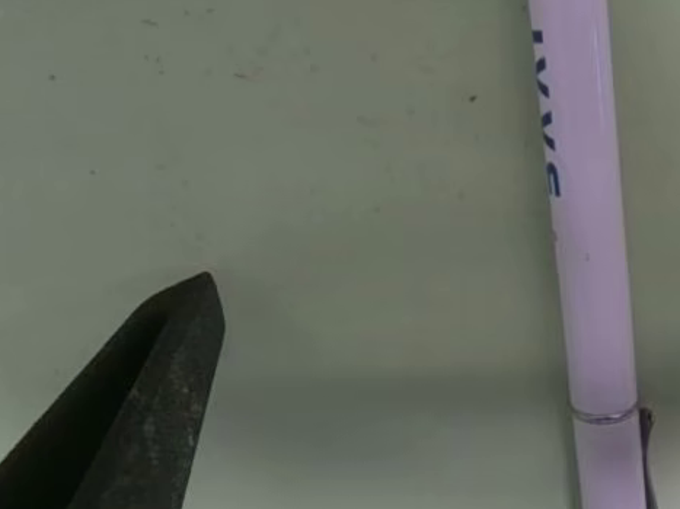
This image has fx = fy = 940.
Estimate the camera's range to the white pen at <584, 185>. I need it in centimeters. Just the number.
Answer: 11.3
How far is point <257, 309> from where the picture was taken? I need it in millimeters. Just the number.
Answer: 133
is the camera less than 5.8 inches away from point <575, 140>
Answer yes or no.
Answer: Yes
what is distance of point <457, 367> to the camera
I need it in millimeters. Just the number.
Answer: 130
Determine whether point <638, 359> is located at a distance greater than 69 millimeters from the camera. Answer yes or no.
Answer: Yes
